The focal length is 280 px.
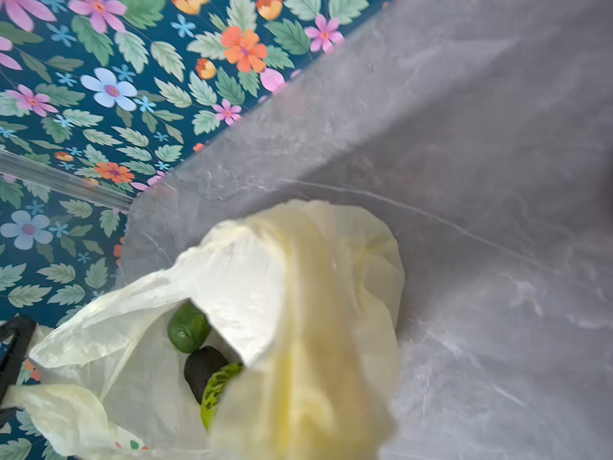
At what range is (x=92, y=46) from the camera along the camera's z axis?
1.453ft

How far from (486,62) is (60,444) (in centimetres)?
53.0

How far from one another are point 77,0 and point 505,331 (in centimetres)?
63.0

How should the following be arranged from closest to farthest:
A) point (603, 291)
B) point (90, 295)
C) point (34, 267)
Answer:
point (603, 291)
point (34, 267)
point (90, 295)

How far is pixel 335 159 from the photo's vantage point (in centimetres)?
38.6

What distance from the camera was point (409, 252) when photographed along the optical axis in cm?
29.3

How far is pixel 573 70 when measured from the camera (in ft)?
0.82

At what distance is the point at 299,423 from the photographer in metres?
0.07

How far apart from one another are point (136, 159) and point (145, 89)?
21.4 cm

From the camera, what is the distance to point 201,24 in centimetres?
42.3

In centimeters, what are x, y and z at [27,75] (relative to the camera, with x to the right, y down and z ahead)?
(-47.9, -24.8, 47.8)

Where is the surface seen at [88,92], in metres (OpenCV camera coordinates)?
(-0.402, -0.236, 0.515)

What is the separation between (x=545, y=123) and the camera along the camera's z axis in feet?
0.82

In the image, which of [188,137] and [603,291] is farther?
[188,137]

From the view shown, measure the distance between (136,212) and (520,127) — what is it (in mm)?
822

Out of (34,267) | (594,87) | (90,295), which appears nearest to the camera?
(594,87)

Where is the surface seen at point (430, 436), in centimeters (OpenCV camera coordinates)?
(10.5, 16.2, 24.1)

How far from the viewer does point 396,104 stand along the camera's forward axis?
35.0 centimetres

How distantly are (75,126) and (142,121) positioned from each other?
0.14m

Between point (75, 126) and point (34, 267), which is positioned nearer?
point (75, 126)

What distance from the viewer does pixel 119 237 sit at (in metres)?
0.81

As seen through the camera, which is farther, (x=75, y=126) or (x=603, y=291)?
(x=75, y=126)

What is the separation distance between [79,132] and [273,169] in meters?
0.46
